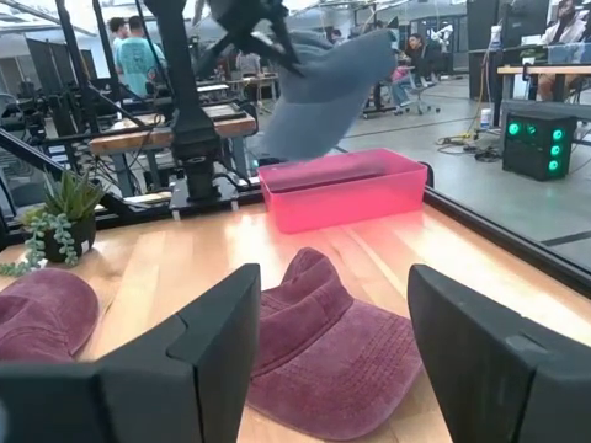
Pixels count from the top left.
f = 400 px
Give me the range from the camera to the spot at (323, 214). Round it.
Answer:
~0.6 m
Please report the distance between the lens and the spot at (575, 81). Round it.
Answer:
~3.0 m
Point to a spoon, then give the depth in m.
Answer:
I can't tell, because I don't see any spoon.
